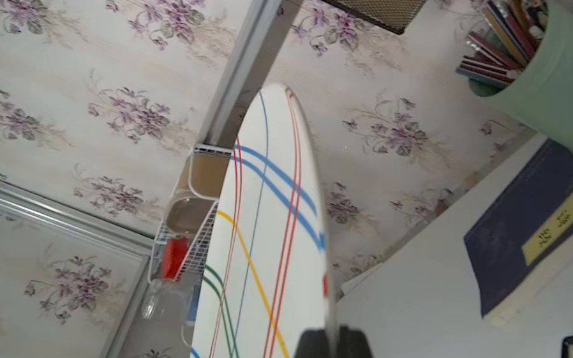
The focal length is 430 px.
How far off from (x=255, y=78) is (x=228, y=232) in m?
0.482

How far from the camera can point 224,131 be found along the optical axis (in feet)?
2.219

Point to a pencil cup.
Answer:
(563, 85)

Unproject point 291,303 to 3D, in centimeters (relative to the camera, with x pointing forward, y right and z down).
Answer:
(12.2, 0.2, 3.0)

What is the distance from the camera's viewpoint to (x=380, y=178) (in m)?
0.728

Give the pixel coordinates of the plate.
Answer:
(258, 290)

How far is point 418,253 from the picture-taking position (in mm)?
713

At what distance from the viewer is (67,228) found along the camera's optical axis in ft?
3.102

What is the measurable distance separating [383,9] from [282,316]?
35.6cm

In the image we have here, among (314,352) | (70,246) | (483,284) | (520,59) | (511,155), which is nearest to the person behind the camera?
(314,352)

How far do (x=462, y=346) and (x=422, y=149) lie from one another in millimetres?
260

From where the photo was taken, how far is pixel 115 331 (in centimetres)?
87.9

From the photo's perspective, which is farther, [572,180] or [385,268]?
[385,268]

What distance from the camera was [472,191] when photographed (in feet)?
2.053

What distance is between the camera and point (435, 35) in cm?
52.5

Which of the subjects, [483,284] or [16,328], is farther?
[16,328]

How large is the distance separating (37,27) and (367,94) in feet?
1.614

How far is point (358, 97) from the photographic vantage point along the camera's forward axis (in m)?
0.623

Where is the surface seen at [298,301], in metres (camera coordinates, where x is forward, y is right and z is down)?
(0.117, 0.004, 0.029)
